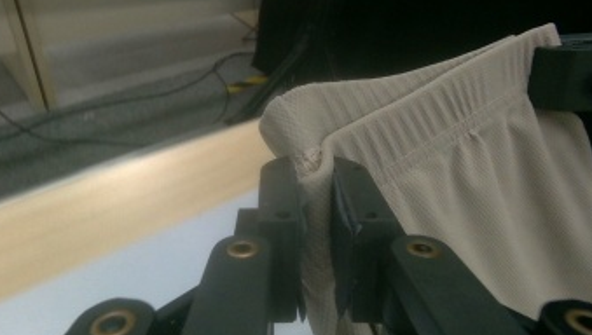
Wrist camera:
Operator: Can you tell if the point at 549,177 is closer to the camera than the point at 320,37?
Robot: Yes.
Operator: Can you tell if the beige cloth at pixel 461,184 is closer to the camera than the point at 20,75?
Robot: Yes.
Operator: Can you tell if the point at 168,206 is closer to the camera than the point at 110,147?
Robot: Yes.
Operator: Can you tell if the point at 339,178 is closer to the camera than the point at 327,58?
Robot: Yes.
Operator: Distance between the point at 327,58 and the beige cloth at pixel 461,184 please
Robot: 139.6 centimetres or so.
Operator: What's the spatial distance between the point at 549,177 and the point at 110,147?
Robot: Around 132.7 centimetres.
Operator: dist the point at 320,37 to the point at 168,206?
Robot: The distance is about 122.9 centimetres.
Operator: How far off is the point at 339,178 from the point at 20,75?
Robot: They're about 157.7 centimetres apart.
